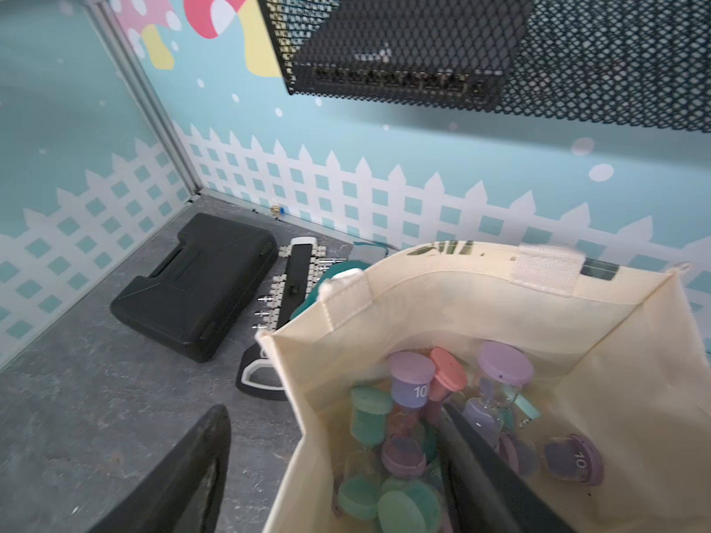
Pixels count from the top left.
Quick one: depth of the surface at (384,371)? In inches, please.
Around 11.9 inches
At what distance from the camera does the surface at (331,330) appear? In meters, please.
Around 0.218 meters
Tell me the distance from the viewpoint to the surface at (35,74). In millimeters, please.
Around 466 millimeters
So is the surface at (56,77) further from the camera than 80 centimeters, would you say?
No
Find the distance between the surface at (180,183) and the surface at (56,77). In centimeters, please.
Around 30.3 centimeters
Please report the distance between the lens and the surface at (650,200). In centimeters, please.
Around 35.4 centimeters
